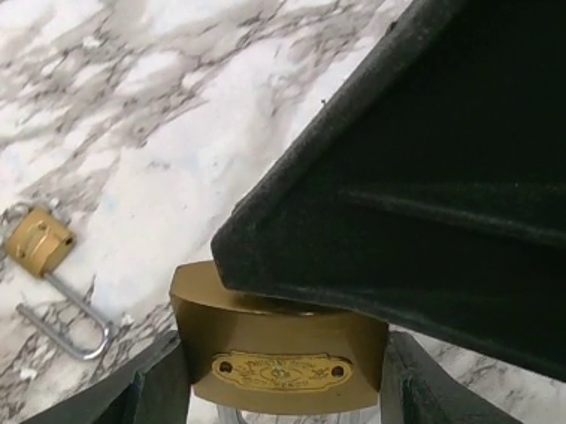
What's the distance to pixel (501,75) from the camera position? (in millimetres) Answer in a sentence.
Looking through the camera, pixel (501,75) is about 75 millimeters away.
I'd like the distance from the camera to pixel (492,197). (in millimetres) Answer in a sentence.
From the lens, pixel (492,197) is about 83 millimeters away.
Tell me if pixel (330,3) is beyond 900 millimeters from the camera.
No
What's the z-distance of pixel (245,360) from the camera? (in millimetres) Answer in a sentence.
Pixel (245,360) appears at a camera distance of 132 millimeters.
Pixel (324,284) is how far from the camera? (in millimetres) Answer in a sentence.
The camera sees pixel (324,284) at a depth of 107 millimeters.
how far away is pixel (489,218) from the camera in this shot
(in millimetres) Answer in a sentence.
The camera is separated from pixel (489,218) by 82 millimeters.
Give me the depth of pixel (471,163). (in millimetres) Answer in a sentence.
The camera is separated from pixel (471,163) by 83 millimeters.
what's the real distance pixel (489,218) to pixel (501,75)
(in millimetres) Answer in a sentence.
In the real scene, pixel (489,218) and pixel (501,75) are separated by 20 millimeters, point to point.
